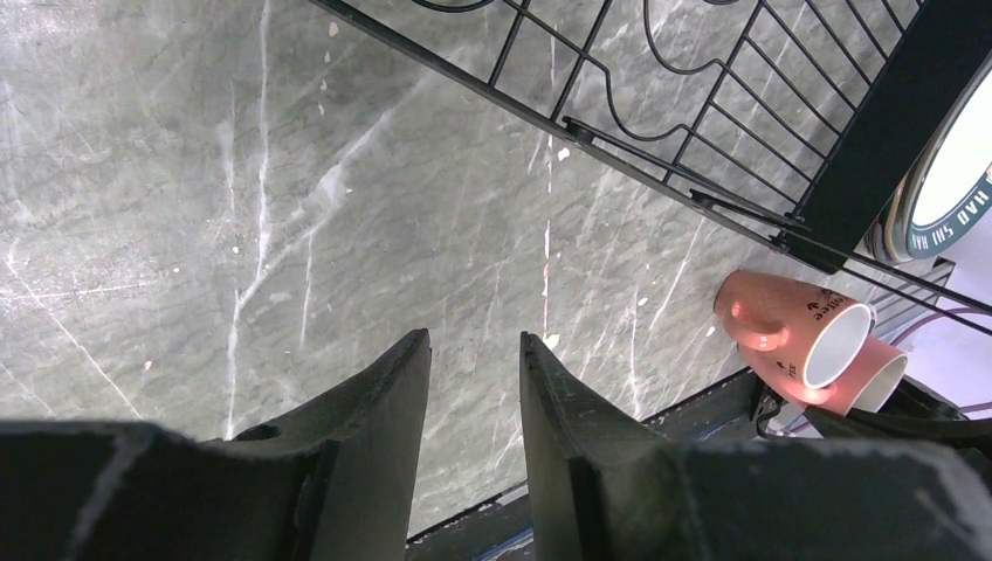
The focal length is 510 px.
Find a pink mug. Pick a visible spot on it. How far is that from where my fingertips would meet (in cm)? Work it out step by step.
Where the fingertips would meet: at (473, 343), depth ≈ 14.9 cm
Pink mug: at (790, 320), depth ≈ 33.5 cm
Ahead = object depth − fingertip depth = 33.5 − 14.9 = 18.6 cm
Right of the fingertips ≈ 20.3 cm
Down from the fingertips ≈ 0.7 cm
Straight-line distance = √(ahead² + right² + down²) = √(18.6² + 20.3² + 0.7²) = 27.5 cm
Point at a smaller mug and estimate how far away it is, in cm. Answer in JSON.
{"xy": [883, 359], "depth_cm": 35.9}
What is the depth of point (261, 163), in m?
0.197
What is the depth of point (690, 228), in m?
0.351
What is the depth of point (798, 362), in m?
0.341
